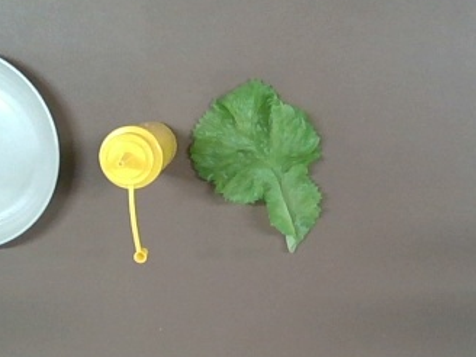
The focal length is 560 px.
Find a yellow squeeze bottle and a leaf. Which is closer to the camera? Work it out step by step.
Yellow squeeze bottle: pixel (135, 153), depth ≈ 41.2 cm
Leaf: pixel (254, 148), depth ≈ 54.8 cm
Compare the depths: 41.2 < 54.8
Closer: yellow squeeze bottle
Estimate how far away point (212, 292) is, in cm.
59.1
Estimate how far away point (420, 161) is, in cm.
56.0
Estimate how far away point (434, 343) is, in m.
0.60
